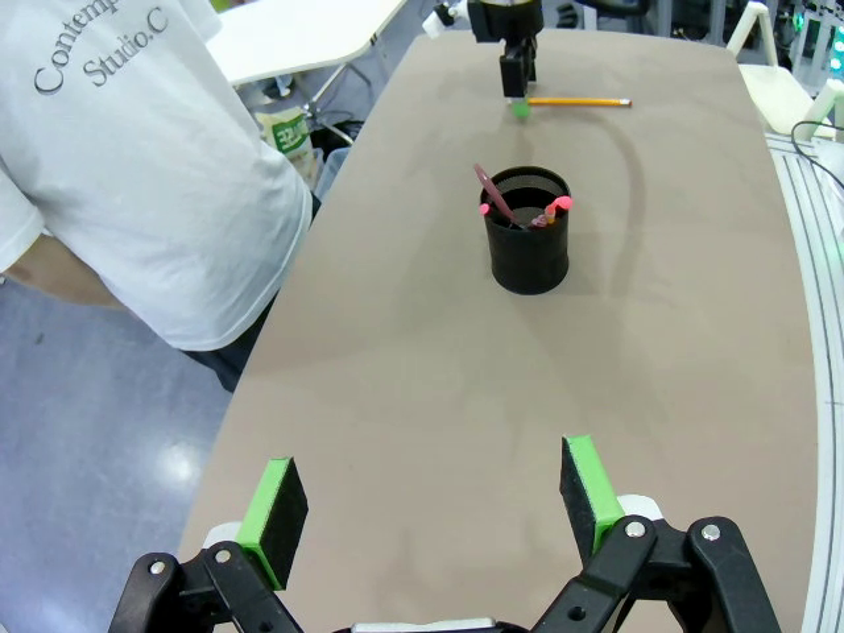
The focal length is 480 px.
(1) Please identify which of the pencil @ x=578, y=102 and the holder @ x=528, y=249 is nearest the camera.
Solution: the holder
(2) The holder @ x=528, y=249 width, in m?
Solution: 0.073 meters
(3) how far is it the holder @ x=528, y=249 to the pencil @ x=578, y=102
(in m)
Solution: 0.342 meters
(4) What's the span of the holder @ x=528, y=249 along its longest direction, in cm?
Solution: 12.8 centimeters
